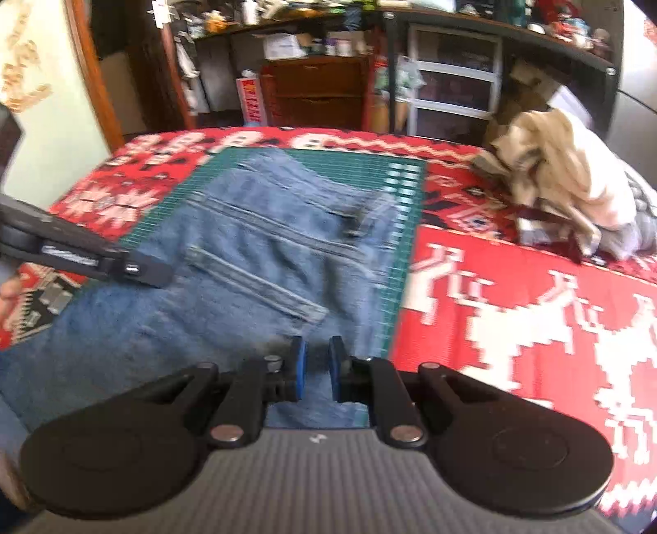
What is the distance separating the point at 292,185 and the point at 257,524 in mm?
250

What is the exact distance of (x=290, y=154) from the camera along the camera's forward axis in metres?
0.39

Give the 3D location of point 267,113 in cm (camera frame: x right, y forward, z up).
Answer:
(-28.5, 159.2, 91.1)

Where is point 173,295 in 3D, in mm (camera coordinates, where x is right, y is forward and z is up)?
(-105, 206, -19)

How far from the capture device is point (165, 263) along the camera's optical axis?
213mm

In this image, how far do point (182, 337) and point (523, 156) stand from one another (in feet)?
1.11

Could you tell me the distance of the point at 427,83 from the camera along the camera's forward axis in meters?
1.24

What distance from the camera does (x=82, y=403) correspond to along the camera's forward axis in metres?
0.15

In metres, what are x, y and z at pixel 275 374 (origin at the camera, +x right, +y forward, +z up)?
(-0.013, 0.090, -0.032)

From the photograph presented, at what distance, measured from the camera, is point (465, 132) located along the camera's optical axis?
1.32 metres

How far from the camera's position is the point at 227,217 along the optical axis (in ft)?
0.77

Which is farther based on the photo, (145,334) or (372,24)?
(372,24)

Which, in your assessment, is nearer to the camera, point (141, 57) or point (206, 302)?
point (206, 302)

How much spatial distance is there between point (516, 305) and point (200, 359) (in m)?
0.22

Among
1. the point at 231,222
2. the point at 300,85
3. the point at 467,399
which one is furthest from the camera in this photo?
the point at 300,85

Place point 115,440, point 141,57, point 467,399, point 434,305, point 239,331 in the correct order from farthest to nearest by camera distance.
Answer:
point 141,57 → point 434,305 → point 239,331 → point 467,399 → point 115,440

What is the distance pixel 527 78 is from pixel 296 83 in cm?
112.1

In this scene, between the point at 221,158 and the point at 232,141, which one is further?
the point at 232,141

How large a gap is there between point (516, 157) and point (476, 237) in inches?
3.93

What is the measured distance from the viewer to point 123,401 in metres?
0.06

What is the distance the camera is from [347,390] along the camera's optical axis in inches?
3.57

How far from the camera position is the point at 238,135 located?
468 millimetres

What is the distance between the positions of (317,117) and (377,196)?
1.39 m
